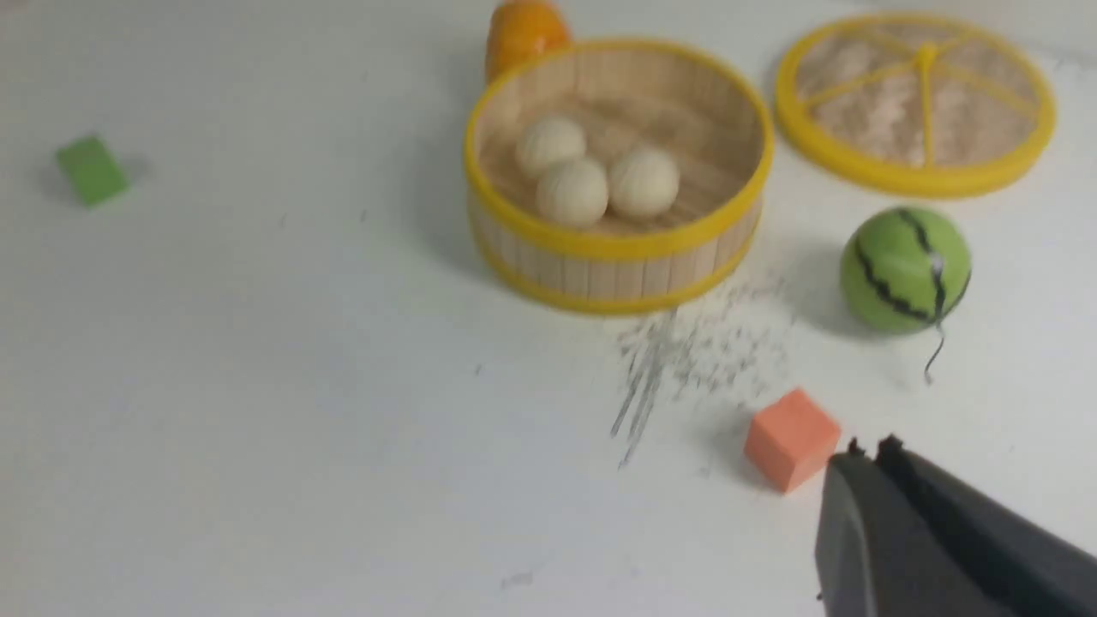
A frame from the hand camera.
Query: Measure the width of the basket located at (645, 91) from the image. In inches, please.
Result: 8.0 in
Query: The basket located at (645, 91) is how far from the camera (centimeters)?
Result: 64.4 cm
